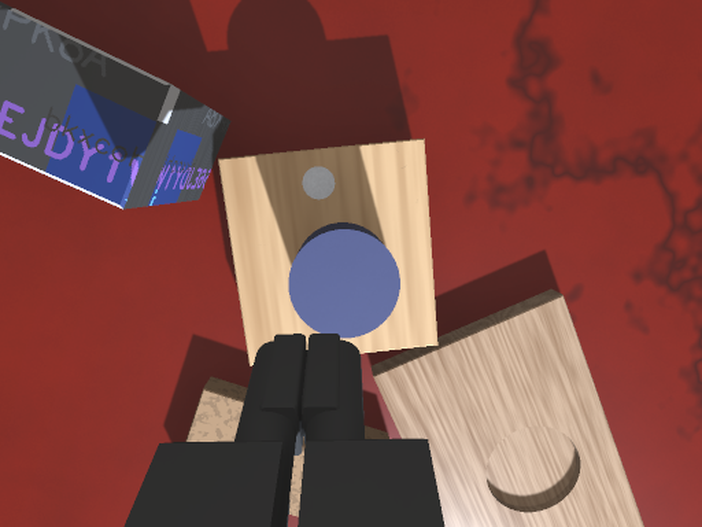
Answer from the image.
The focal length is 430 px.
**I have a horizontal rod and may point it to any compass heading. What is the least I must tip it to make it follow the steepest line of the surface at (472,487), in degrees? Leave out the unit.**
0

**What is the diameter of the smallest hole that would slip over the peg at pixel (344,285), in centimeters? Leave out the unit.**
3.5

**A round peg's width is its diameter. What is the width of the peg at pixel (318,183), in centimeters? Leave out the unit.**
1.0

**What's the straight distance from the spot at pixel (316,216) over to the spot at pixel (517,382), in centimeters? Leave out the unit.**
11.1

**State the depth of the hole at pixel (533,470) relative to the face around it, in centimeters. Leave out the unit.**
0.4

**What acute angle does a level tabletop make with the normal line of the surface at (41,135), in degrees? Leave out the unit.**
90

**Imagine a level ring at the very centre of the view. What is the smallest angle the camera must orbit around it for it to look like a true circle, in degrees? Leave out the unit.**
11

